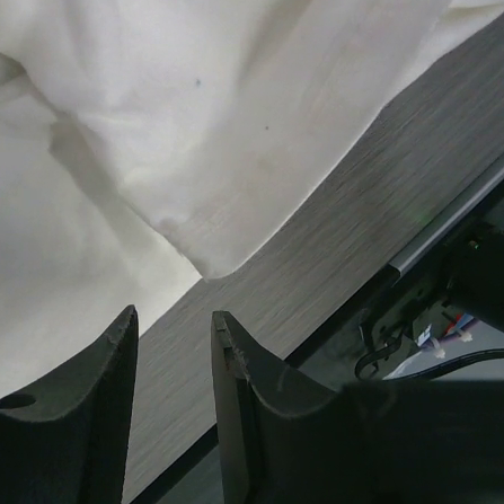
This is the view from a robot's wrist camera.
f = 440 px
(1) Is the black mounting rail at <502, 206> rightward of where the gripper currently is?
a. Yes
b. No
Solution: a. Yes
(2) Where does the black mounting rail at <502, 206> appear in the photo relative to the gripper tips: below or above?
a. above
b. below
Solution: a. above
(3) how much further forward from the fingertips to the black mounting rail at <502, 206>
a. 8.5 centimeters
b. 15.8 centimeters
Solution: b. 15.8 centimeters
